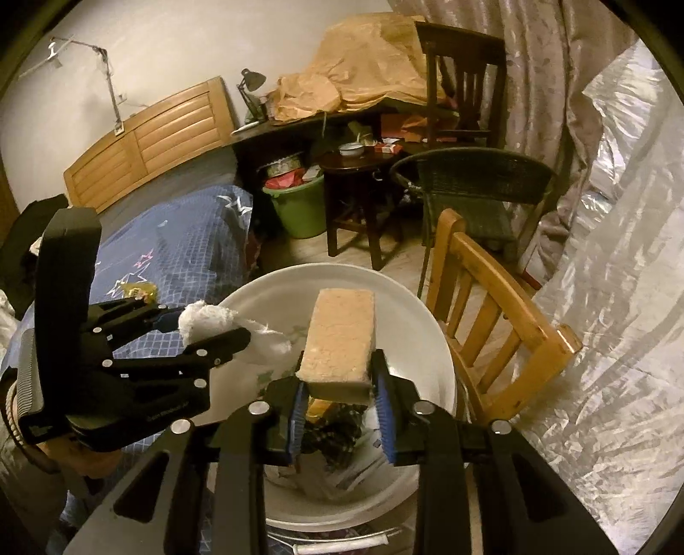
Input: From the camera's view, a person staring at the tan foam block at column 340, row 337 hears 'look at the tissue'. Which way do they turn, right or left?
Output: left
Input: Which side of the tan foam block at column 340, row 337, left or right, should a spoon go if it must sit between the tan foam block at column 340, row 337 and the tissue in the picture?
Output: left
